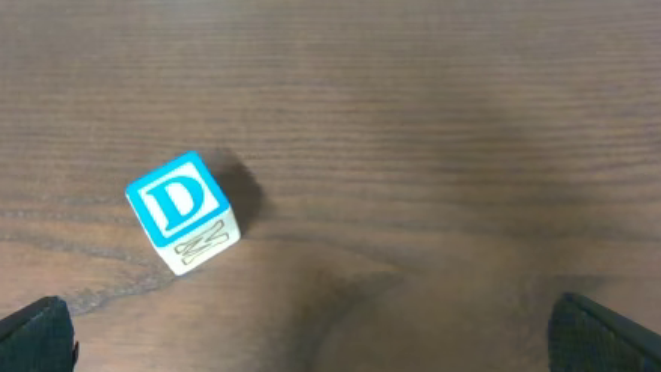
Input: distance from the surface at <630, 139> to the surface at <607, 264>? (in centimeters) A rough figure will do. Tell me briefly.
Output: The surface at <630, 139> and the surface at <607, 264> sit about 6 centimeters from each other.
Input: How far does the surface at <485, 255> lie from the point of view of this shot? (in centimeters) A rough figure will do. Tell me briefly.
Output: From the lens, the surface at <485, 255> is about 20 centimeters away.
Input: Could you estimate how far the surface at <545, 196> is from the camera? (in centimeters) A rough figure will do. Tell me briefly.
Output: The distance from the camera to the surface at <545, 196> is 21 centimeters.
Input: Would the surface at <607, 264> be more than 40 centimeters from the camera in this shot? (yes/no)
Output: No
